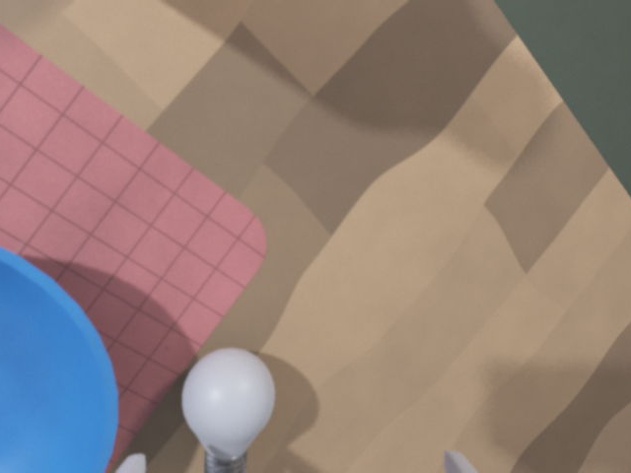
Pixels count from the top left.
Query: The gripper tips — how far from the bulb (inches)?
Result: 1.0 inches
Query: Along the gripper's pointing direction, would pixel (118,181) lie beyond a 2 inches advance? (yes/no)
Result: No
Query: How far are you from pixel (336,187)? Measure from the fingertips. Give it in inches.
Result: 3.3 inches
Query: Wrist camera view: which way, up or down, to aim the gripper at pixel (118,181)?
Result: Up
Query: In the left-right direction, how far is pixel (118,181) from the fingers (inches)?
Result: Left: 2.1 inches
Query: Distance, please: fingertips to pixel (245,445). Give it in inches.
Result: 1.3 inches
